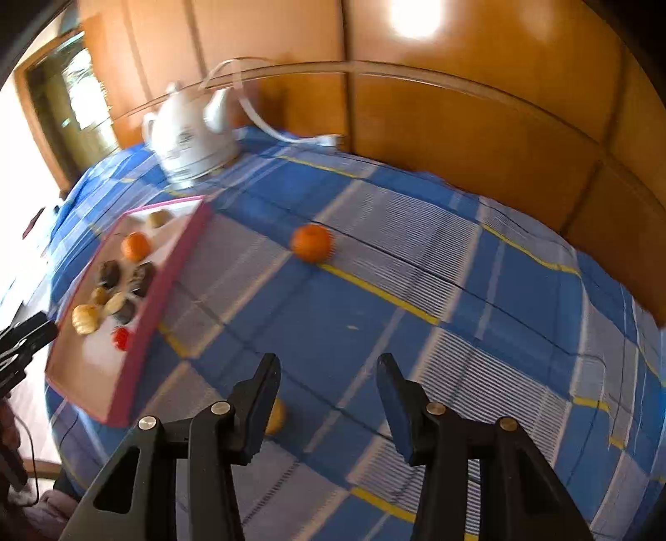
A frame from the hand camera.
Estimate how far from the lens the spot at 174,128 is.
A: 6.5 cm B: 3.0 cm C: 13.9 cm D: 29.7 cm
D
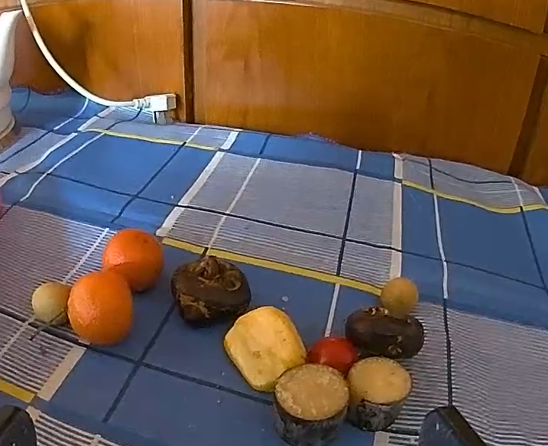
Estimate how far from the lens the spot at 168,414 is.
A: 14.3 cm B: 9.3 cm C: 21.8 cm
C
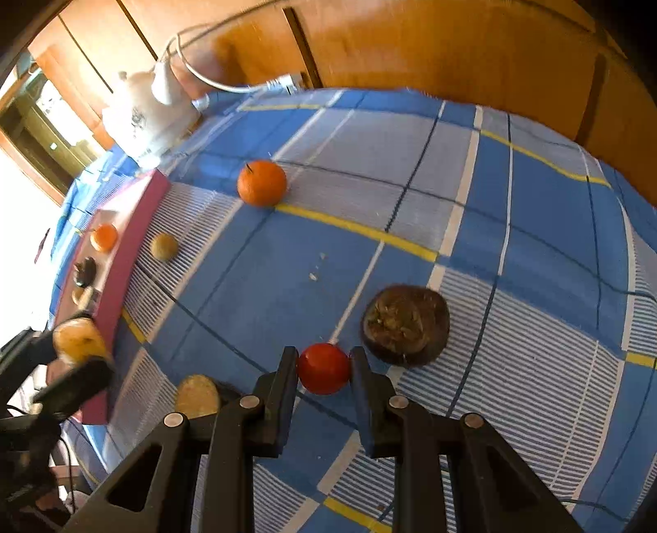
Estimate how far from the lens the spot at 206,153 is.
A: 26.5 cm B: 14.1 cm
A
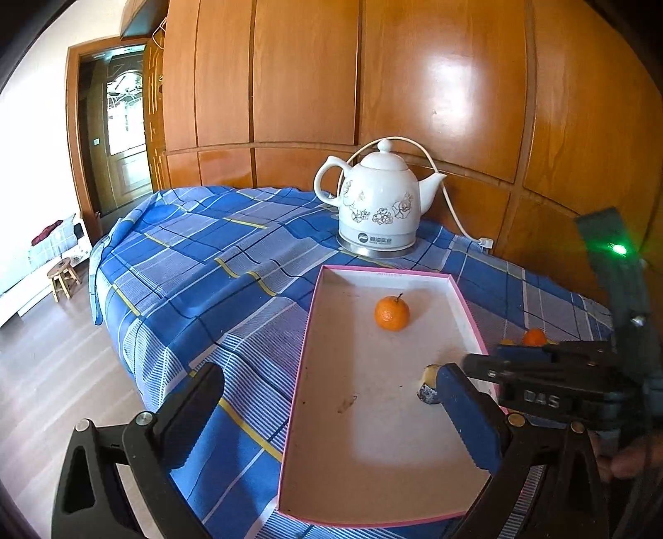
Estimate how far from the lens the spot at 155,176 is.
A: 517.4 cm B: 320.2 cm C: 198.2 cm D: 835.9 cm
C
